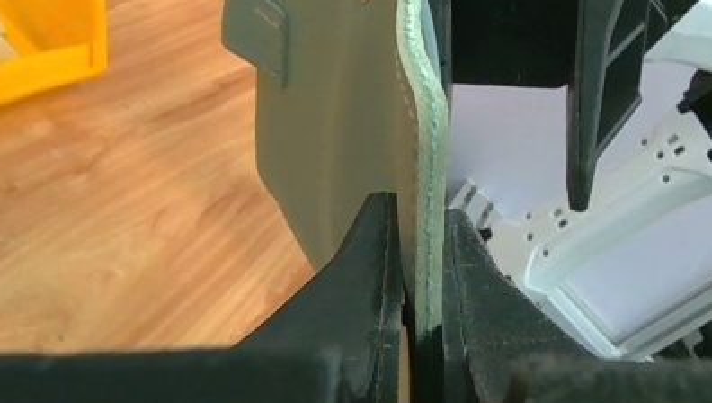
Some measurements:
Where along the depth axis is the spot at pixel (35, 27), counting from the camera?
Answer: about 646 mm
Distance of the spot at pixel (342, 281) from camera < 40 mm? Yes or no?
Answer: no
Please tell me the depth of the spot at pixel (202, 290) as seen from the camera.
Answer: about 626 mm
